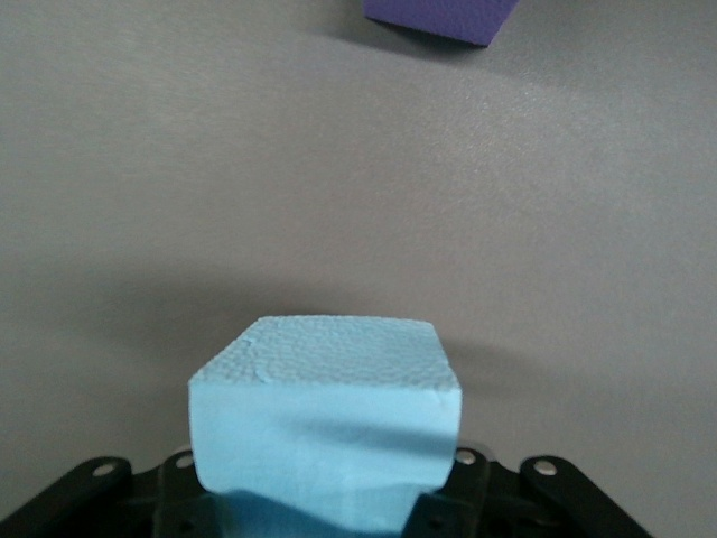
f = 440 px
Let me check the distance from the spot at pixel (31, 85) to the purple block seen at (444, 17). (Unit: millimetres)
approx 200 millimetres
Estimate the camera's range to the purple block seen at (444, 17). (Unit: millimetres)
187 millimetres from the camera.
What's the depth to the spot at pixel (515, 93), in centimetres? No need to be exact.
The camera is 21 centimetres from the spot at pixel (515, 93).
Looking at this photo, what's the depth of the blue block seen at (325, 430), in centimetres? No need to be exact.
Maybe 9 centimetres.
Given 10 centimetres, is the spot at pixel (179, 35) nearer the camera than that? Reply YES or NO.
NO
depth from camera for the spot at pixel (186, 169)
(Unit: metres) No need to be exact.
0.21 metres from the camera.
